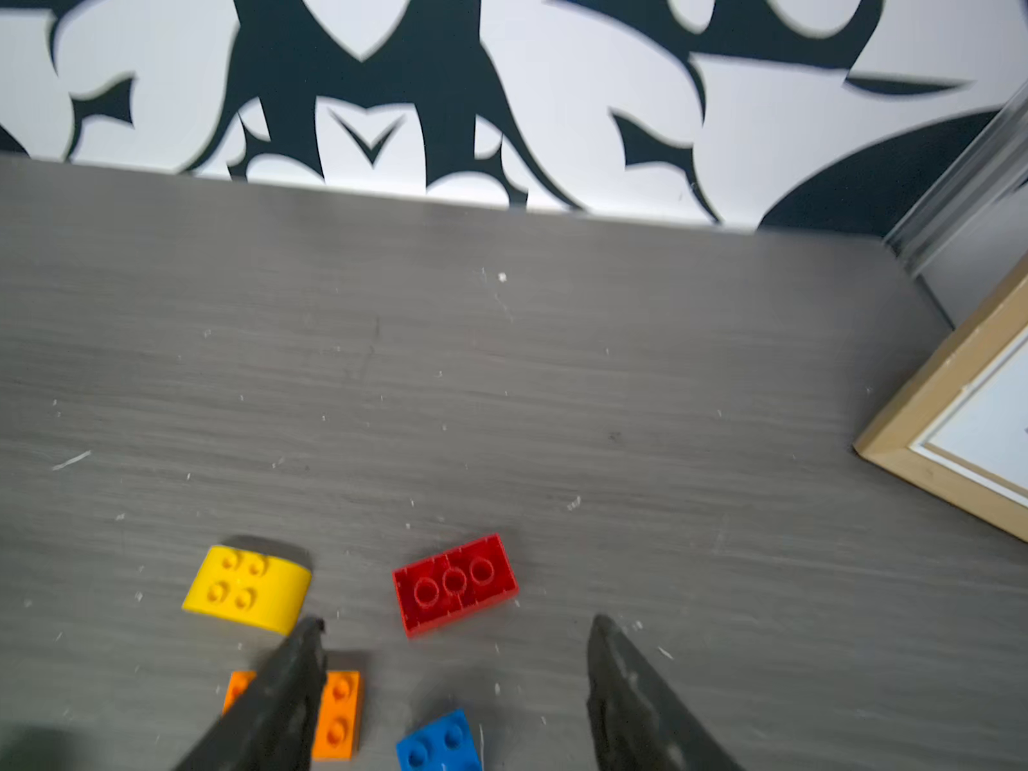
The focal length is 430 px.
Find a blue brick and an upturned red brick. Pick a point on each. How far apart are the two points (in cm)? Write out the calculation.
Blue brick: pixel (440, 740), depth ≈ 18.8 cm
Upturned red brick: pixel (455, 583), depth ≈ 23.1 cm
Difference in the image plane ≈ 4.6 cm
Depth difference = 23.1 - 18.8 = 4.3 cm
Distance = sqrt(difference in the image plane^2 + depth difference^2) = sqrt(4.6^2 + 4.3^2) = 6.3 cm
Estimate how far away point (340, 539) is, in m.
0.26
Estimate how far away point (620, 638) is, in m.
0.08
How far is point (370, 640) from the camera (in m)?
0.23
